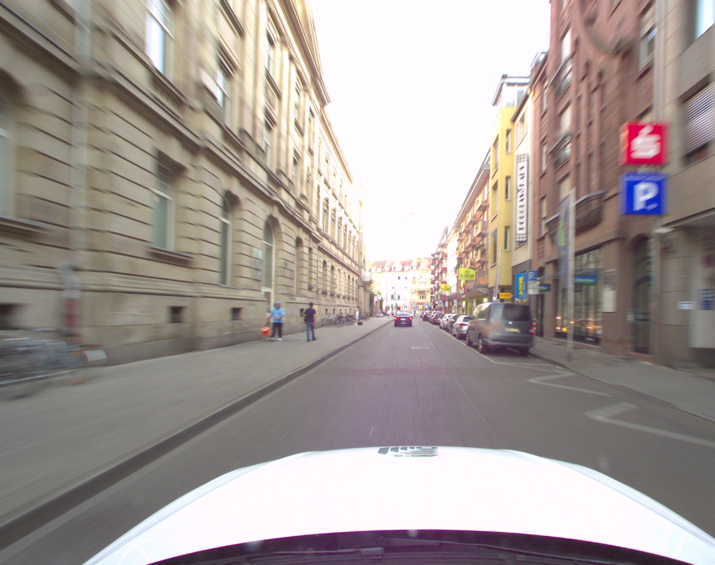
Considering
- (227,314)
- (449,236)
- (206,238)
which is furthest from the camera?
(449,236)

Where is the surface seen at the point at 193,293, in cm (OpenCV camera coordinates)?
(-507, 40, 1226)

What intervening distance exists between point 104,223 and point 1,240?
1849 millimetres

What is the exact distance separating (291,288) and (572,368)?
51.0ft

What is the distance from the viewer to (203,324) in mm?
12149

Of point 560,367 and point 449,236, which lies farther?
point 449,236

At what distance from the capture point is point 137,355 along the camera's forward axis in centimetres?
969

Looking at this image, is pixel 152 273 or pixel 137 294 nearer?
pixel 137 294

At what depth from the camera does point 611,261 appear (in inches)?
486

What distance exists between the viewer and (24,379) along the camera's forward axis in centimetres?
601

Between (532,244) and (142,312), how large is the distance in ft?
67.2

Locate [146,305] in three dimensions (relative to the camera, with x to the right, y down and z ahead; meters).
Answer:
(-5.32, 0.62, 10.07)

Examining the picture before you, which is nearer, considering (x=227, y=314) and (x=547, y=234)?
(x=227, y=314)

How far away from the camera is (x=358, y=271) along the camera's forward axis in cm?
5538

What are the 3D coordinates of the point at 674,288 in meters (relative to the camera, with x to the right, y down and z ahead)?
(9.23, 0.16, 9.55)

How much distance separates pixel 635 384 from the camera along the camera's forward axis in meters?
7.69

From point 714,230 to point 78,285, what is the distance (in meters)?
16.3

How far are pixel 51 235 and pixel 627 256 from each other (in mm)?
16233

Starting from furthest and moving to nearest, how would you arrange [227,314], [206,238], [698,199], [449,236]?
[449,236], [227,314], [206,238], [698,199]

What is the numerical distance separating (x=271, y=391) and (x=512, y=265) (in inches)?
908

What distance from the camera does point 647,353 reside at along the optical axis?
35.4ft

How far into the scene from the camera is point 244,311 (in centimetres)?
1504

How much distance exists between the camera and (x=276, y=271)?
20.2 metres
